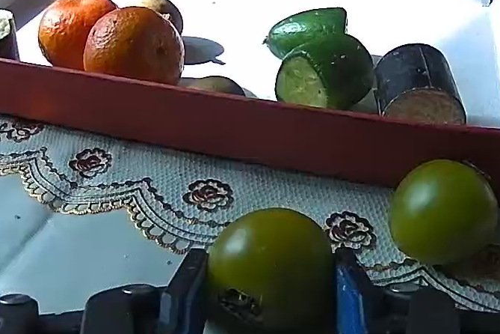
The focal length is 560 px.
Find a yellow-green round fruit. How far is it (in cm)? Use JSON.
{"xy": [272, 260], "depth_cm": 13.0}
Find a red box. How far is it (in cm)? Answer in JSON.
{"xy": [368, 148], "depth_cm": 19.6}
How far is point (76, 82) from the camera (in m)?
0.214
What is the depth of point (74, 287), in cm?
16.8
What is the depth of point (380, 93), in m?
0.220
